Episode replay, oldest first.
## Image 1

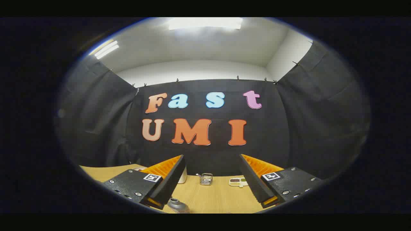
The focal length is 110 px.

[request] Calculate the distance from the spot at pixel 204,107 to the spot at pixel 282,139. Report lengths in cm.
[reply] about 91.6 centimetres
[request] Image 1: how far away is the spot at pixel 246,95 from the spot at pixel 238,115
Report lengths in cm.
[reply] about 28.1 centimetres
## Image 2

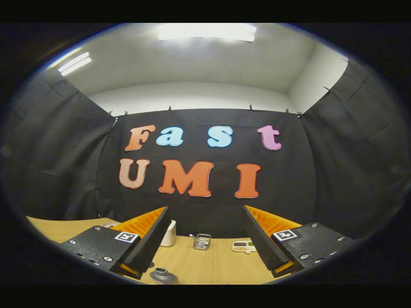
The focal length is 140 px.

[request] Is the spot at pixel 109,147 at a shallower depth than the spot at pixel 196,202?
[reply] no
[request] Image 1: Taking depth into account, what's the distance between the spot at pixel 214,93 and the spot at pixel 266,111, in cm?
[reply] about 59.1 centimetres
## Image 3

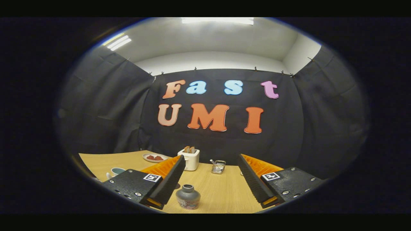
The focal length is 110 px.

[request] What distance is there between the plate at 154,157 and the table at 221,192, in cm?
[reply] about 69.8 centimetres
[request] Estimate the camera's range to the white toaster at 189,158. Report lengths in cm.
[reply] about 64.6 centimetres
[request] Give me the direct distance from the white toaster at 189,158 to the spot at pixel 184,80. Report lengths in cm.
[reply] about 99.7 centimetres
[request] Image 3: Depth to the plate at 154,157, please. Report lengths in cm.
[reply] about 81.5 centimetres
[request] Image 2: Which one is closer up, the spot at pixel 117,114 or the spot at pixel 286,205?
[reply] the spot at pixel 286,205
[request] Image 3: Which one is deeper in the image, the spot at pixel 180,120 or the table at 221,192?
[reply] the spot at pixel 180,120
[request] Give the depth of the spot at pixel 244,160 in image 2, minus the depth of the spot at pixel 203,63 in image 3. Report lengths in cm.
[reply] -55.5 centimetres
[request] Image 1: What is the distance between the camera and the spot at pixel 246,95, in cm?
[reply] about 106.0 centimetres
